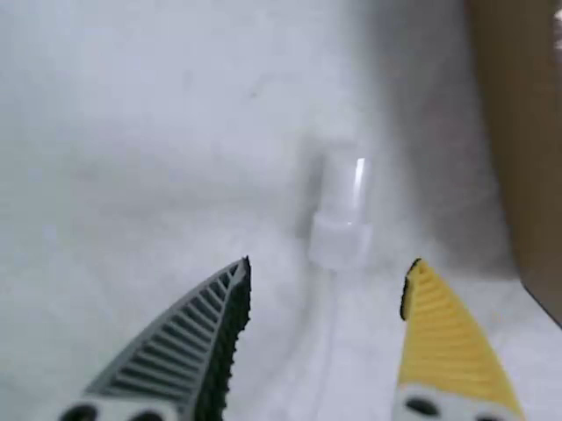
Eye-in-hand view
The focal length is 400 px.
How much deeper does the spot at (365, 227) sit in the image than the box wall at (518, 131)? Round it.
Approx. 0.04 m

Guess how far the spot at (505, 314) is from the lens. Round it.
Approx. 0.17 m

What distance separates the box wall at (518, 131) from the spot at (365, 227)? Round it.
Approx. 0.06 m

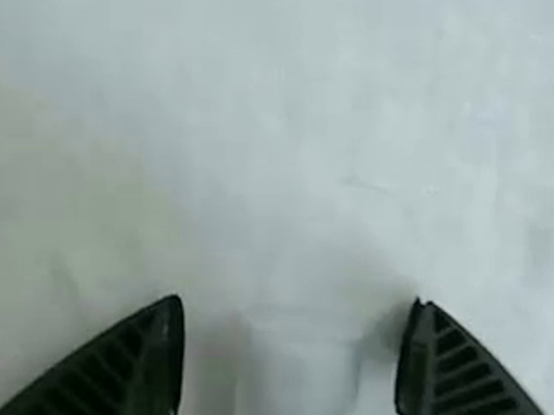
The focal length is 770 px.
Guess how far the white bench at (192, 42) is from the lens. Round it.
Approx. 0.15 m

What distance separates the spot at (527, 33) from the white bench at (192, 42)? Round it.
Approx. 0.06 m

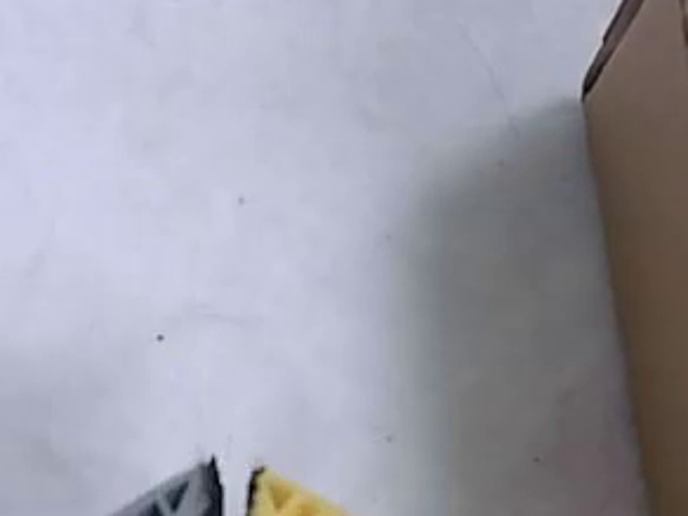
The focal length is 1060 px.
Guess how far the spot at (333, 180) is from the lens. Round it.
Approx. 0.17 m

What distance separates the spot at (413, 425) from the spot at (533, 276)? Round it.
Approx. 0.03 m

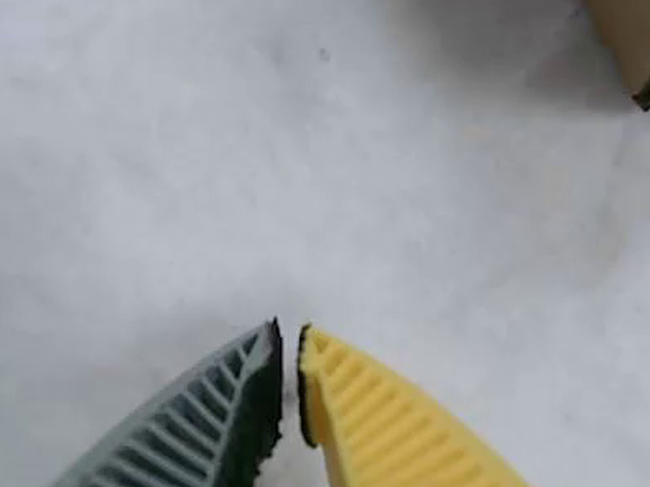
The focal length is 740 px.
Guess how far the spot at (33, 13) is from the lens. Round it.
Approx. 0.16 m

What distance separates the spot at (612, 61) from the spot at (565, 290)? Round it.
Approx. 0.04 m

